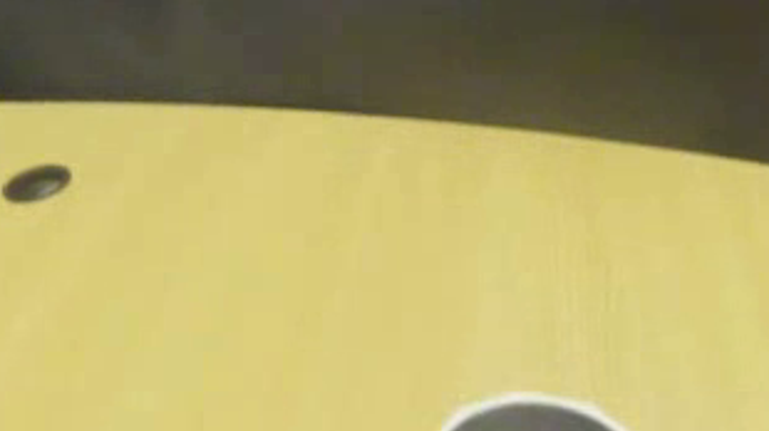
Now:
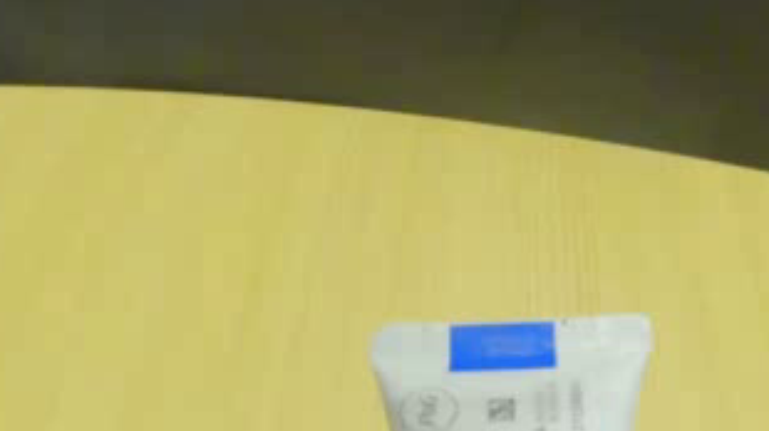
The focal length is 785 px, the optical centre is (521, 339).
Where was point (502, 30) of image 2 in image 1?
[520, 52]
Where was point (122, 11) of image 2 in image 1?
[214, 43]
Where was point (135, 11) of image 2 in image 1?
[225, 43]
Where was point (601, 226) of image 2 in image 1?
[608, 194]
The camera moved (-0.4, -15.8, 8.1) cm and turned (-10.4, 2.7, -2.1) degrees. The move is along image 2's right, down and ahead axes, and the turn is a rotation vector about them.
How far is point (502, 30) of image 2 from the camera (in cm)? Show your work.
Same point in image 1: (520, 52)
Lens distortion: too large to triangulate
Estimated depth ≈ 50.8 cm
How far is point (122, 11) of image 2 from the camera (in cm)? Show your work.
Same point in image 1: (214, 43)
Lens distortion: too large to triangulate
Estimated depth ≈ 48.6 cm
